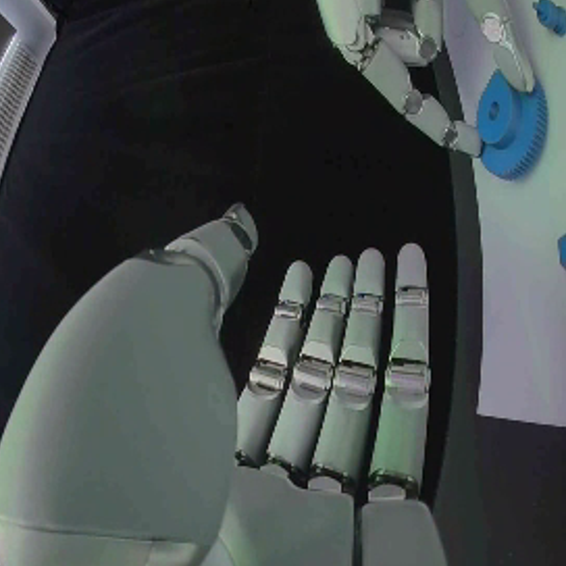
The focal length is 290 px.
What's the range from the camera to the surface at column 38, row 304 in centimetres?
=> 66.0
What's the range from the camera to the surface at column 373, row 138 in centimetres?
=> 65.8
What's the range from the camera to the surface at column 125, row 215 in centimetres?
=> 68.4
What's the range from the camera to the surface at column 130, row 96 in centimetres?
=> 79.2
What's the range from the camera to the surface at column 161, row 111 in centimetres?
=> 75.2
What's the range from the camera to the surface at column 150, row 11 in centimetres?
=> 90.0
